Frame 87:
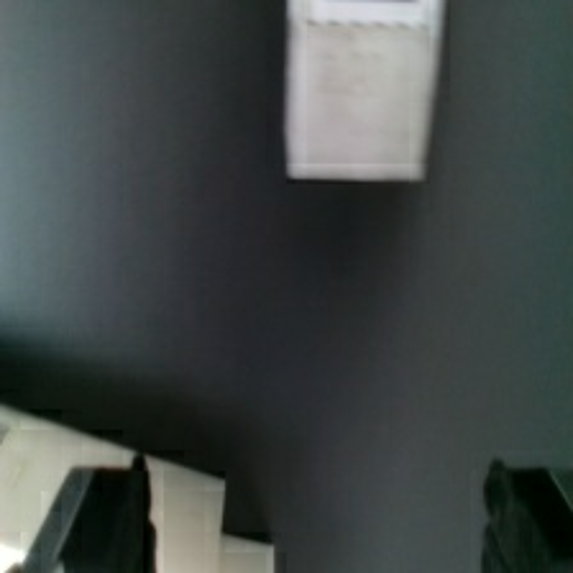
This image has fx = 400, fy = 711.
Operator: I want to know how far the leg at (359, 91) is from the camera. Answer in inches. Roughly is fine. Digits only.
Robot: 3
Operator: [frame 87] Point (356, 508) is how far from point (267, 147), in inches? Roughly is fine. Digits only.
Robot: 3
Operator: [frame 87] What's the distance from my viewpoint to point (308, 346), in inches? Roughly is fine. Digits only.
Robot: 5
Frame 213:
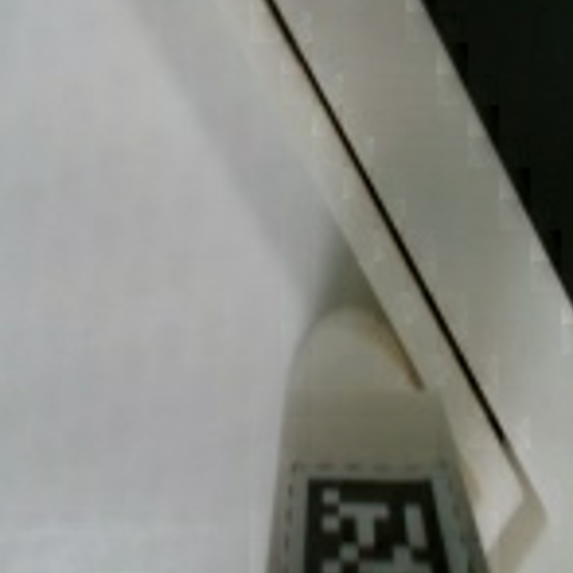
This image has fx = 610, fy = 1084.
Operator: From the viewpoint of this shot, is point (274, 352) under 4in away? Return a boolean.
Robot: false
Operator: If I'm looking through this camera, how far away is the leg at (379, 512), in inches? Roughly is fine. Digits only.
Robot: 4
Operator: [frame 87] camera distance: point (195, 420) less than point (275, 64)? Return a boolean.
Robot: false
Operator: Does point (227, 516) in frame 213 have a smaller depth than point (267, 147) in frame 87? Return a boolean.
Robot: false
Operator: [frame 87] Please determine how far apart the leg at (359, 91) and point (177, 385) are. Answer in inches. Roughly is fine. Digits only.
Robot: 3
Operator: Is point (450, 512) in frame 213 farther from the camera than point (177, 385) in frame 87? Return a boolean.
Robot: false
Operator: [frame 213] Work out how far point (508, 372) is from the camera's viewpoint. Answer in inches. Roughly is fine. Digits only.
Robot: 5
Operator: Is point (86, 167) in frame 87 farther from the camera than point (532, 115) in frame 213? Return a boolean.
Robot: false
